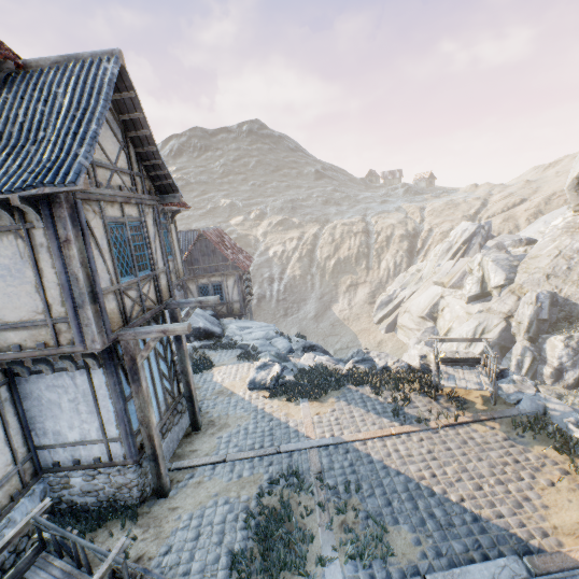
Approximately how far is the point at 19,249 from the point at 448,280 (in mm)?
38259

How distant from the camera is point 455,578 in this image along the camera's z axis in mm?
5446

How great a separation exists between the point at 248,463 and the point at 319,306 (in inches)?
1521

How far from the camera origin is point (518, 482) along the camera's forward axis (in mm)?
7186

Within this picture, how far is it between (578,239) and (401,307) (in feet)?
59.6

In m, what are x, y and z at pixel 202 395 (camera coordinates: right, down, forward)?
(-3.22, 3.96, 13.07)

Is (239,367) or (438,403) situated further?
(239,367)

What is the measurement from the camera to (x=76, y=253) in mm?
6582

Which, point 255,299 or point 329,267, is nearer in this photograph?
point 255,299

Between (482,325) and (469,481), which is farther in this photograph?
(482,325)

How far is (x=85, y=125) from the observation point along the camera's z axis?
6.70 metres

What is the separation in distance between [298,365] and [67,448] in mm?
8058

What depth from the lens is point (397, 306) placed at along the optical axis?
137 ft

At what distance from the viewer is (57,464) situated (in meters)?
8.12

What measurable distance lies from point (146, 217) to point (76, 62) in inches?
141

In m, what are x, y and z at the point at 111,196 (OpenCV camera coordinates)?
(-3.94, -2.07, 7.85)

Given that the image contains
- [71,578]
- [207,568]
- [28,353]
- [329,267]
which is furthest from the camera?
[329,267]

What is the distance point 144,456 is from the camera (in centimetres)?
844

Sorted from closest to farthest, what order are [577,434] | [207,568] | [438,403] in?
1. [207,568]
2. [577,434]
3. [438,403]

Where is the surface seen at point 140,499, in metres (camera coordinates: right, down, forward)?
(-3.40, 4.82, 8.08)

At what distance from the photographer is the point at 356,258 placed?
54060 mm

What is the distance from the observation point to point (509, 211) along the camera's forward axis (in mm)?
49682

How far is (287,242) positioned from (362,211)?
71.1ft
